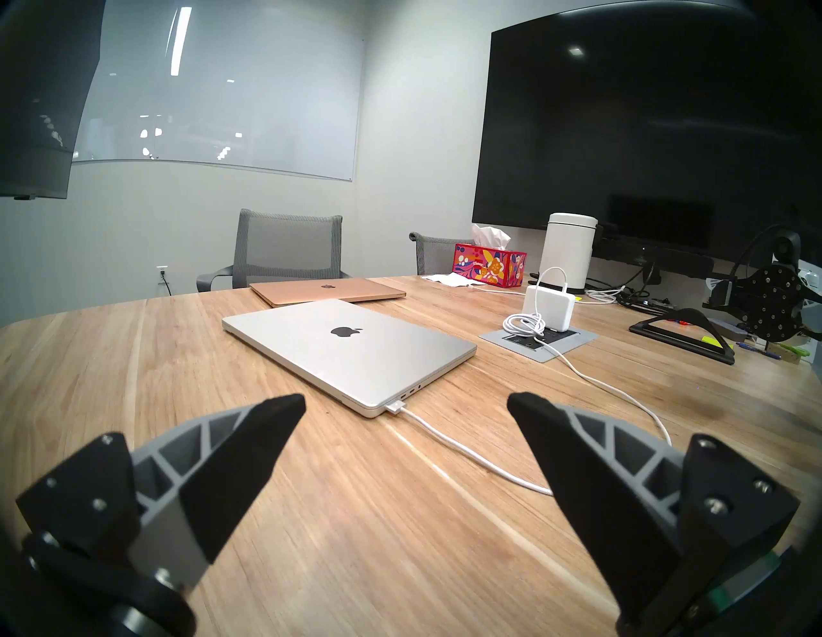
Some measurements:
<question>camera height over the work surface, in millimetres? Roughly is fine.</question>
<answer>The camera is at 176 millimetres.</answer>
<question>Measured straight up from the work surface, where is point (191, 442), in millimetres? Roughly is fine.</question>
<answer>It's 119 millimetres up.</answer>
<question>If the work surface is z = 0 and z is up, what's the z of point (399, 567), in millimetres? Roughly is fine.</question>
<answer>It's 0 millimetres up.</answer>
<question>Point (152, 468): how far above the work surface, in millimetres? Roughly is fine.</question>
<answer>It's 121 millimetres up.</answer>
